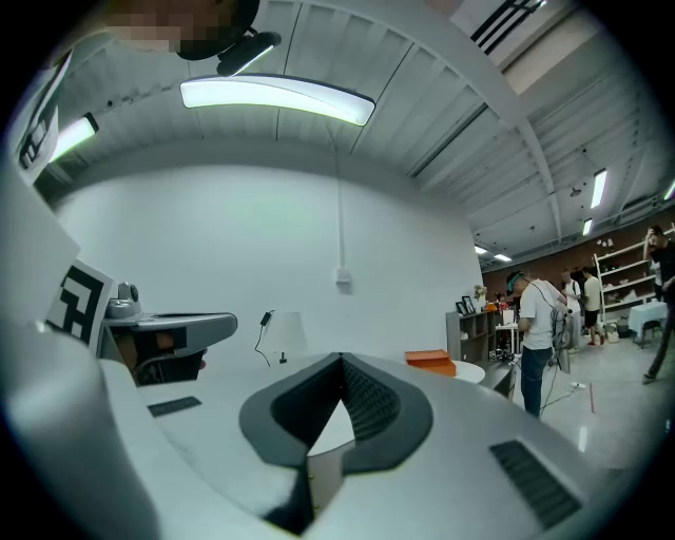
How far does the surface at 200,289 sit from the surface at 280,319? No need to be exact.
54cm
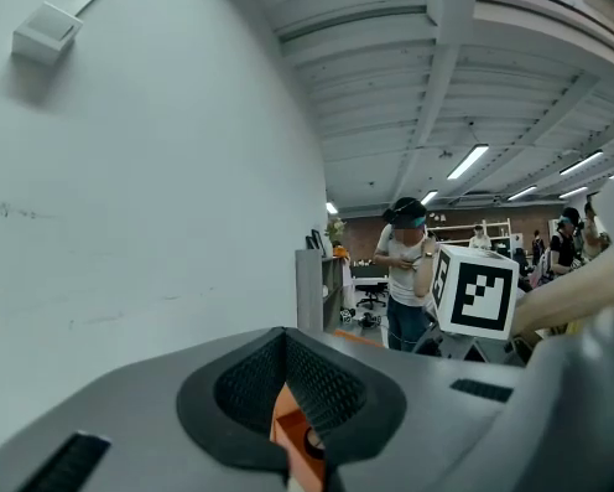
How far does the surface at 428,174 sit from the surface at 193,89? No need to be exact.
445cm
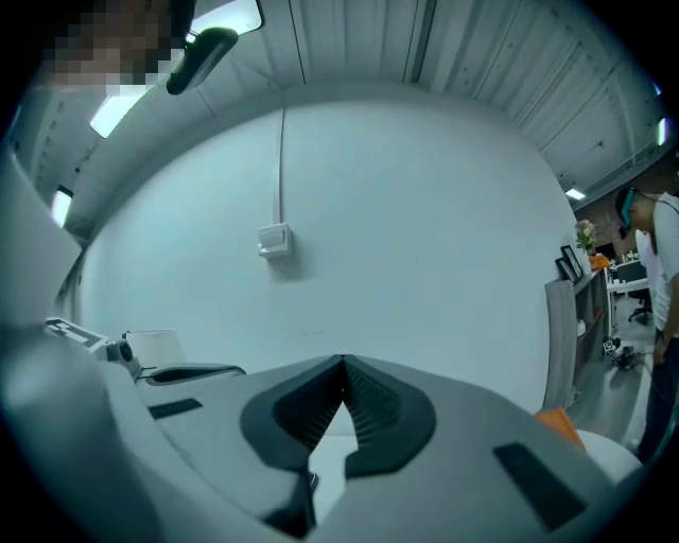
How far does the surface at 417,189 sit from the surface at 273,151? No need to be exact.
58cm
